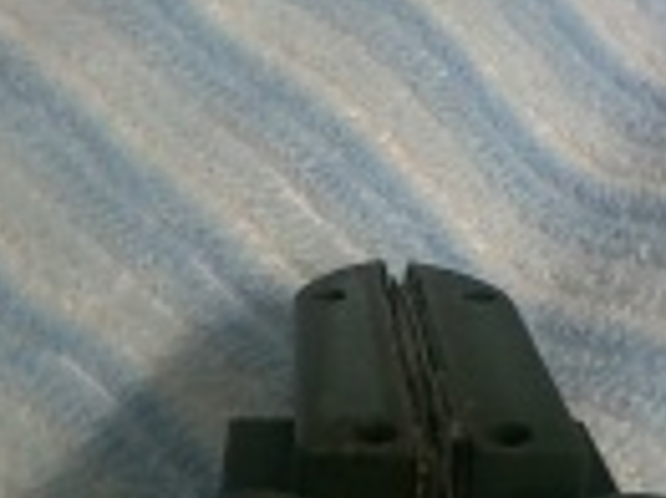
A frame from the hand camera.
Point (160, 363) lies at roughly 11.0cm from the camera.
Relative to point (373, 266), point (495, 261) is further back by 2.1cm.
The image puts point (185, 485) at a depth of 9.7cm.
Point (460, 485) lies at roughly 7.9cm from the camera.
